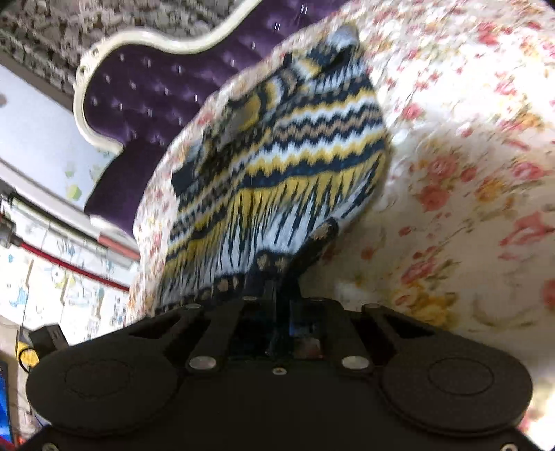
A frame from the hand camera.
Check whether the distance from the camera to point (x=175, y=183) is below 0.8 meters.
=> yep
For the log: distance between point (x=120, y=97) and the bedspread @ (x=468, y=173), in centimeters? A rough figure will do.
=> 97
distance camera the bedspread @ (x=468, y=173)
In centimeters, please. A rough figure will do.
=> 14
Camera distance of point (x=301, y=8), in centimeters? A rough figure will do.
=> 46
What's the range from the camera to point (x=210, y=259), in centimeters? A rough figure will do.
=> 28
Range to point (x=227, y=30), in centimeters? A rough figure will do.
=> 58
